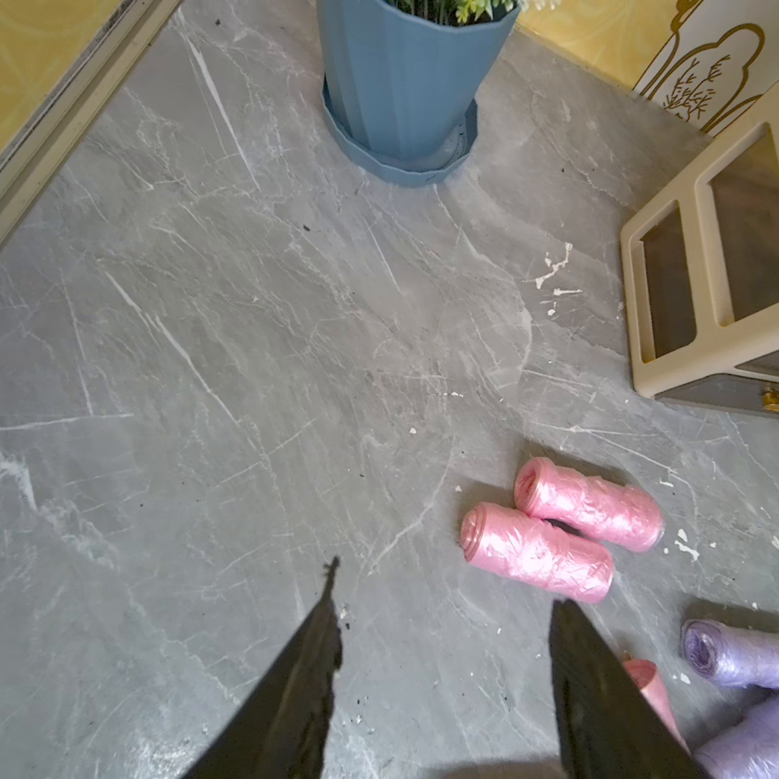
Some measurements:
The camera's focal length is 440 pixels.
<question>With x set to the lilac roll near (737, 658)'s center column, would img[:, :x] contain the pink roll near (511, 544)'s center?</question>
<answer>yes</answer>
<question>If a robot wrongly reported which side of the pink roll near (511, 544) the lilac roll near (737, 658) is on, what did it report, right or left?</question>
<answer>left</answer>
